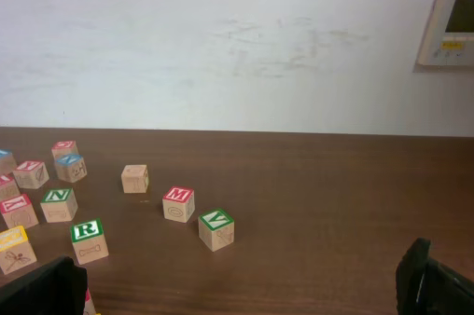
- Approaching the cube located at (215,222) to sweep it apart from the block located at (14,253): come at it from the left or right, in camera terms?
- left
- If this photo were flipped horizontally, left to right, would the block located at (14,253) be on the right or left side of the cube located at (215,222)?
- right
